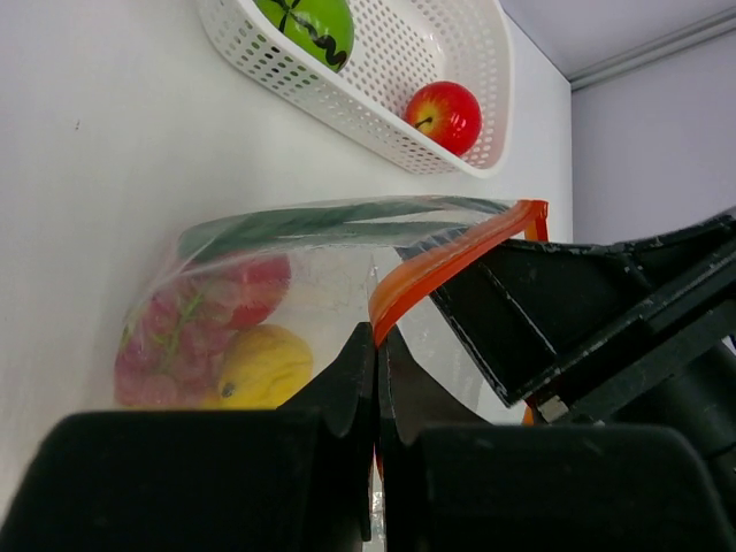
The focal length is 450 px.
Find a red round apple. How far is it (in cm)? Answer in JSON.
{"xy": [443, 109], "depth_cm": 45.4}
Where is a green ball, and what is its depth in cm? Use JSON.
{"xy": [317, 25], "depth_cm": 33.3}
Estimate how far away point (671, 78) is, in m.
0.77
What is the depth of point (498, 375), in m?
0.16
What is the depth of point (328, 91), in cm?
35.4
